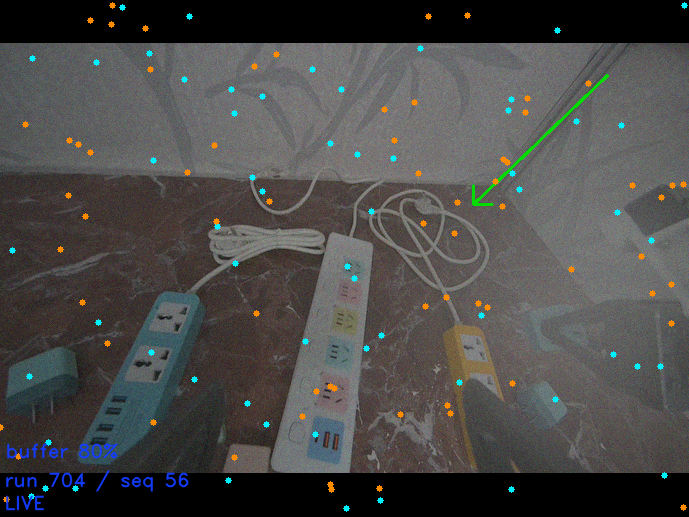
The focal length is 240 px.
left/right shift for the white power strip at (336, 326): 0.3 in to the left
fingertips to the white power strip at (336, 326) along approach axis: 7.4 in
